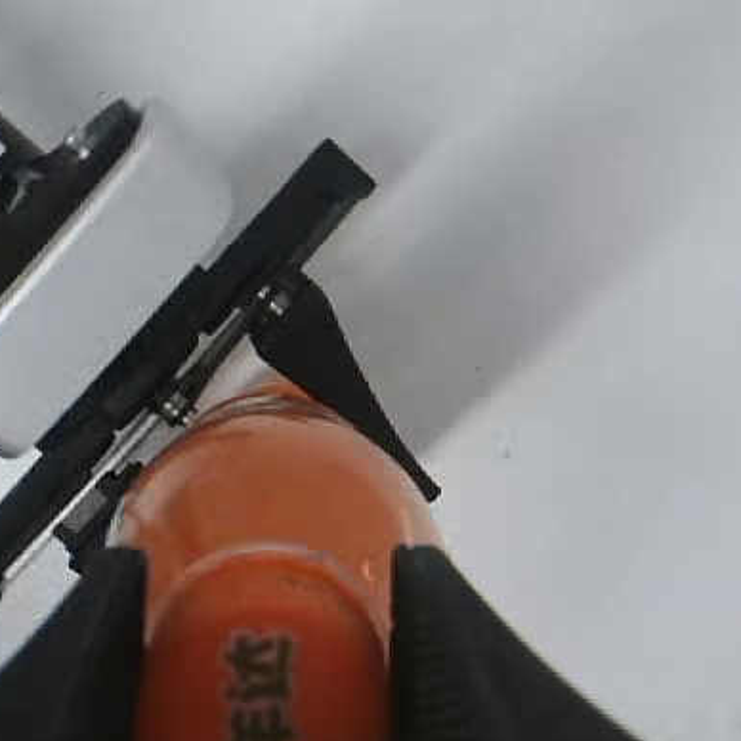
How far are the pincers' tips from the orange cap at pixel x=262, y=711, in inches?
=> The gap is 0.7in.
